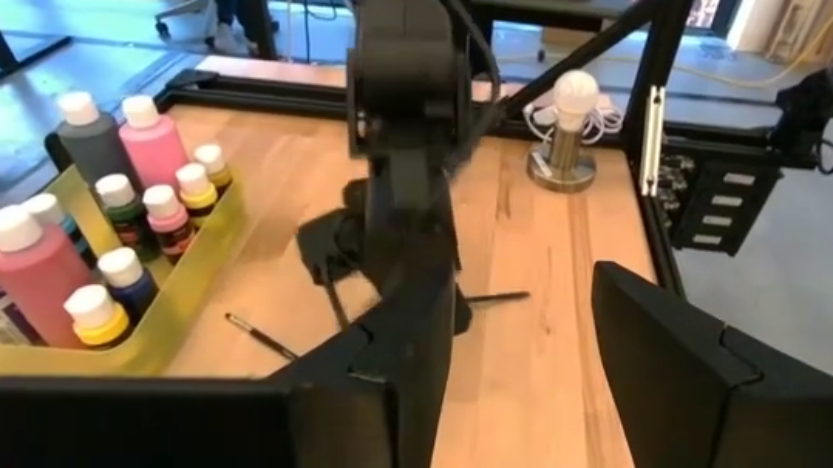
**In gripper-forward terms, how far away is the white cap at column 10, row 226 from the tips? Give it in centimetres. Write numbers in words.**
twenty-three centimetres

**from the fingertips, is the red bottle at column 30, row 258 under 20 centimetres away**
no

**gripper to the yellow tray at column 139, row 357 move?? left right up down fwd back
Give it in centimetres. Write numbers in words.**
left twenty-nine centimetres, down twenty-one centimetres, forward twenty-four centimetres

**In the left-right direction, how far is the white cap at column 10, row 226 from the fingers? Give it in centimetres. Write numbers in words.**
left thirty-five centimetres

